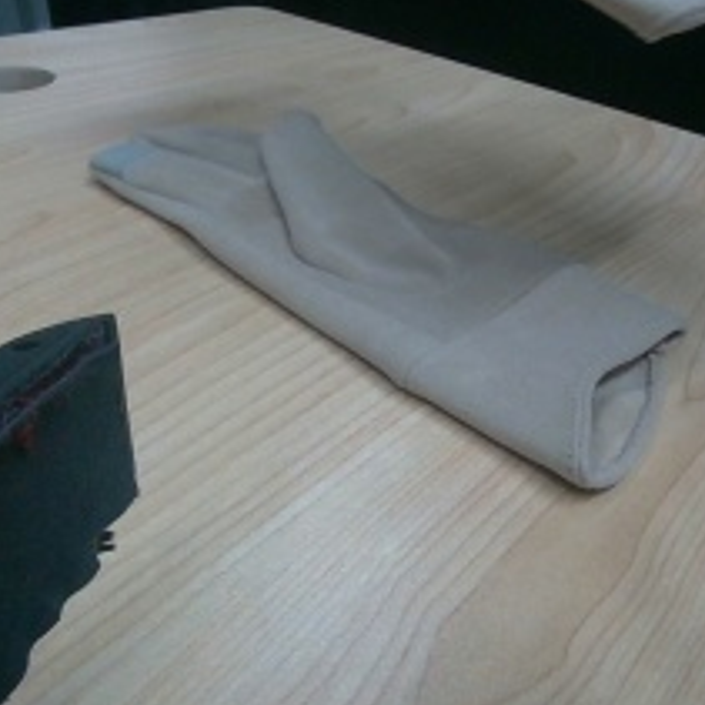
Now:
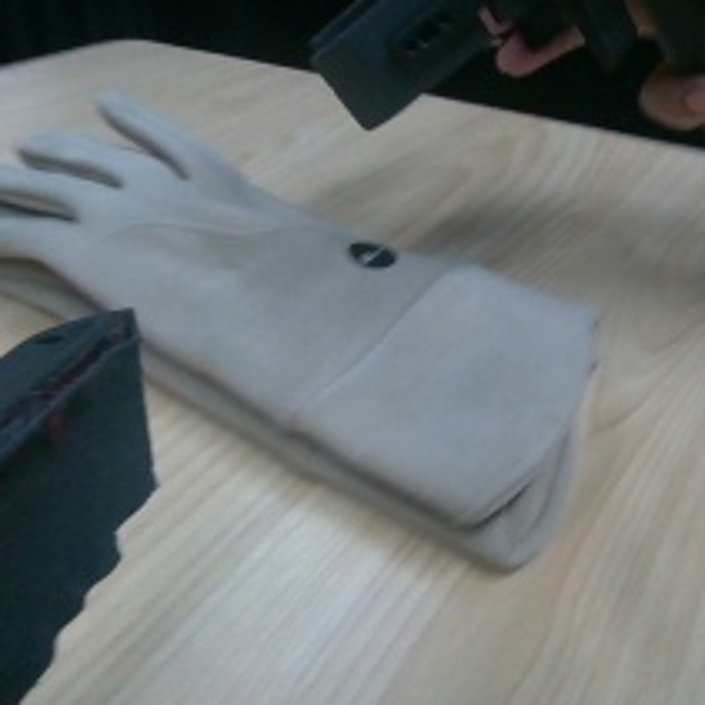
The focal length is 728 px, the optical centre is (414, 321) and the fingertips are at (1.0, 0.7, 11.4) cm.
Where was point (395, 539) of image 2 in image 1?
[497, 458]
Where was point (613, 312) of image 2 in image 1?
out of view
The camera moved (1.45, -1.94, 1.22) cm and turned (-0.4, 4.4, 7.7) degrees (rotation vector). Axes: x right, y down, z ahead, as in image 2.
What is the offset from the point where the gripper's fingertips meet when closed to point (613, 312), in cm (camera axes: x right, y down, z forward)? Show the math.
Same point in image 1: out of view, so can't triangulate
Depth by eye ≈ 25.7 cm
Right of the camera = (x − centre x) × depth / focal length = (613 − 414) × 25.7 / 728 = 7.0 cm
Down from the camera = (y − centre y) × depth / focal length = (312 − 321) × 25.7 / 728 = -0.3 cm
Offset = (right, down, depth) − fingertips = (7.0, -0.3, 25.7) − (1.0, 0.7, 11.4) = (6.0, -1.0, 14.3) cm
Is that point where the fingertips would close? no
